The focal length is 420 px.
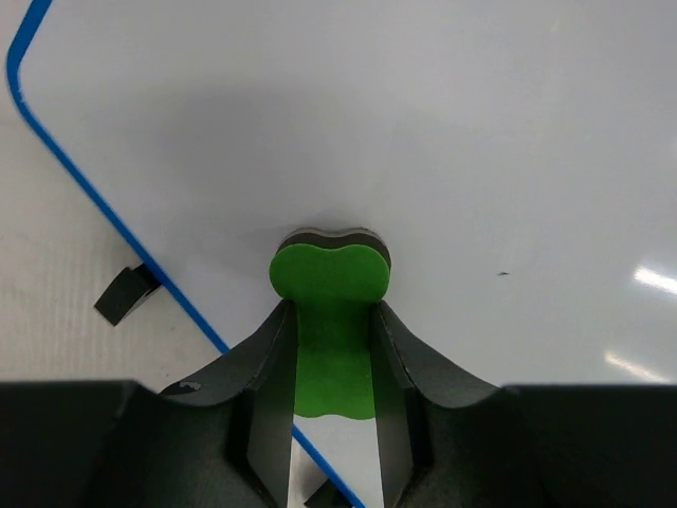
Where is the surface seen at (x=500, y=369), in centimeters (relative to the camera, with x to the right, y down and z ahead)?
(8.9, 6.1, 23.0)

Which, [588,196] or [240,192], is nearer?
[240,192]

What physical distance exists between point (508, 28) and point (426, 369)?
0.681 ft

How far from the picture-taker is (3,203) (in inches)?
7.35

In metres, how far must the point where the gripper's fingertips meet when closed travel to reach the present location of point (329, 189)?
0.080

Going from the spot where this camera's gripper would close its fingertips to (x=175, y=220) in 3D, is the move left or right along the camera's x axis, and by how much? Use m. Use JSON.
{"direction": "left", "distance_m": 0.077}

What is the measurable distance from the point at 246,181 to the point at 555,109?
17.1 cm

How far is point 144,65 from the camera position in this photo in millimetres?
192

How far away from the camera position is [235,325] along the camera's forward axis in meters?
0.198

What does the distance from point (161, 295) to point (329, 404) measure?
105 mm

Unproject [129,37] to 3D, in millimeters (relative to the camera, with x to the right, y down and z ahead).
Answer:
(-98, -103, 189)

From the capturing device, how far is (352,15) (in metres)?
0.203

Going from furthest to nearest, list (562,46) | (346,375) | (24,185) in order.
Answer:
(562,46) > (24,185) > (346,375)

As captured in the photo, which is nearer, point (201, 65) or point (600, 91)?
point (201, 65)

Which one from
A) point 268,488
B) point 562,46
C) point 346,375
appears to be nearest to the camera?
point 268,488

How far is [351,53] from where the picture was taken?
20.6 cm

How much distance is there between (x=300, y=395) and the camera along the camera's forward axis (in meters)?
0.150

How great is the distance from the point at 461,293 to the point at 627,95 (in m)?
0.146

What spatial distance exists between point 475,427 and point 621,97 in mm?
259

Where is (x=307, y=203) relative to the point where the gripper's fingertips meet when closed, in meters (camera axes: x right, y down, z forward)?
(-0.015, -0.045, 0.058)

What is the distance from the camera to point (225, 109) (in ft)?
0.656

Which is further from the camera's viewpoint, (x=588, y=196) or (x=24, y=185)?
(x=588, y=196)

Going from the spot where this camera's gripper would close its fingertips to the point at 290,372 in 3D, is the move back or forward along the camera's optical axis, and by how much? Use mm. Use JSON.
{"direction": "back", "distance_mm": 45}

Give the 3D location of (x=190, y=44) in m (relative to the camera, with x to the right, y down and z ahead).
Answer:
(-0.071, -0.101, 0.194)

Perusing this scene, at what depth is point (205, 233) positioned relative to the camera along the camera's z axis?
197 millimetres

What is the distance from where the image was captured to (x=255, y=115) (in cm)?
20.3

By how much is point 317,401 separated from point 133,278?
3.79 inches
